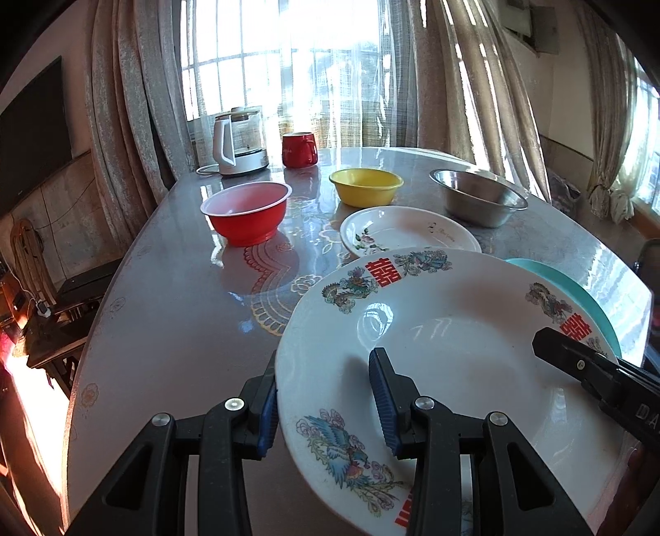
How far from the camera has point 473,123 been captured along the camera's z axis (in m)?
0.79

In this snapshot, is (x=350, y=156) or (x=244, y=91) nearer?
(x=350, y=156)

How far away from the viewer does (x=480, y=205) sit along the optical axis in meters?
0.29

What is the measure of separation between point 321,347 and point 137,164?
1099 millimetres

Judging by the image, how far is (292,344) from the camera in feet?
0.36

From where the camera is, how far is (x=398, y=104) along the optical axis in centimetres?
92.7

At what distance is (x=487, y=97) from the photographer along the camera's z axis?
710 millimetres

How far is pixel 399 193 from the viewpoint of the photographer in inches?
16.70

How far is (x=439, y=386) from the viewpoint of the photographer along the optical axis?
0.12 metres

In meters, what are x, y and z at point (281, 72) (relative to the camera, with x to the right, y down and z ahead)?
(-0.204, -0.945, 0.801)

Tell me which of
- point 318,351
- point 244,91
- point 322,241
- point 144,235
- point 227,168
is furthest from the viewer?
point 244,91

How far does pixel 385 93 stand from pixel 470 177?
33.12 inches

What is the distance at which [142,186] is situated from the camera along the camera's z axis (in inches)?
30.99

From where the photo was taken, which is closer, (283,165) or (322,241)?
(322,241)

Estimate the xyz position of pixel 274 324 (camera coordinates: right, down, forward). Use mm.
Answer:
(-42, 30, 199)

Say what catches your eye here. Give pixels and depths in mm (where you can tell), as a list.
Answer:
- teal plate [577,288]
- yellow bowl [366,186]
- red bowl [248,215]: 248 mm
- glass kettle [241,139]
- steel bowl [479,198]
- round glossy table [173,296]: 228 mm

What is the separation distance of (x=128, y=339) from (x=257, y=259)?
0.16 metres

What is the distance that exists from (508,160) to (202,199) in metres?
1.39
